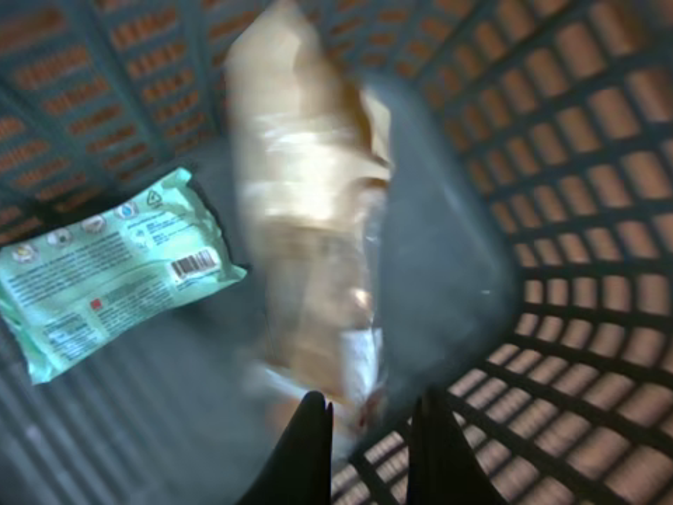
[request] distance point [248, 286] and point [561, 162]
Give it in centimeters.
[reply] Around 21.1 cm
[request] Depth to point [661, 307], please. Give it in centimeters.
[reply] Around 23.6 cm
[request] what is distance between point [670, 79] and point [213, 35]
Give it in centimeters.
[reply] Around 19.7 cm
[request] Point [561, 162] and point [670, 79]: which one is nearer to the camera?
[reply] Point [670, 79]
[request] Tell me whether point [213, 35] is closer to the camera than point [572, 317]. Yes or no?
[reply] Yes
